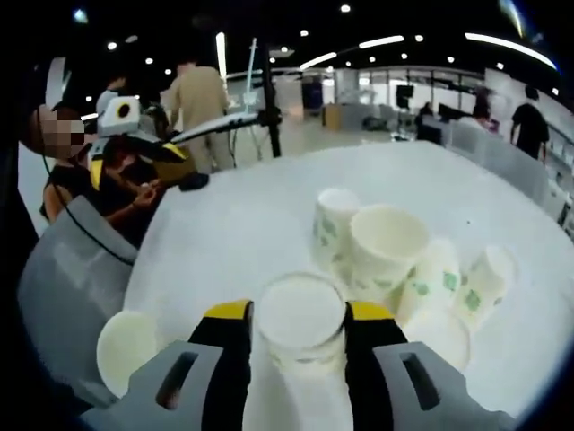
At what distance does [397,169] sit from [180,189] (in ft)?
2.030

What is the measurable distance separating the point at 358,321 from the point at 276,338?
0.042 meters

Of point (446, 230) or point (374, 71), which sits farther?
point (374, 71)

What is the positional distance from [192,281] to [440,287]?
10.93 inches

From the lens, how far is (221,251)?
0.855 ft

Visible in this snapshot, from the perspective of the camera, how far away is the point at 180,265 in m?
0.240

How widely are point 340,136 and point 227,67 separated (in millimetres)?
3736

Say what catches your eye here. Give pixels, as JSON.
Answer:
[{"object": "lone cup", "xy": [126, 346]}]

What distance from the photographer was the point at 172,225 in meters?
0.329

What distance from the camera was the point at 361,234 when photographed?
148mm

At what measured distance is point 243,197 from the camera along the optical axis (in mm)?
394

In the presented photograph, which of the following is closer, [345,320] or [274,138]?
[345,320]

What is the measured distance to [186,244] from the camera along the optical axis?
279mm

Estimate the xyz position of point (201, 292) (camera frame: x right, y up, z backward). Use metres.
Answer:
(-0.118, -0.090, -0.202)

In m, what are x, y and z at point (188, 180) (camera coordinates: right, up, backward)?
(-0.305, 0.111, -0.467)

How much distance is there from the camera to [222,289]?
206mm

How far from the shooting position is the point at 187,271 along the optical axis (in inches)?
9.06

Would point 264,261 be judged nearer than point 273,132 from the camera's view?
Yes
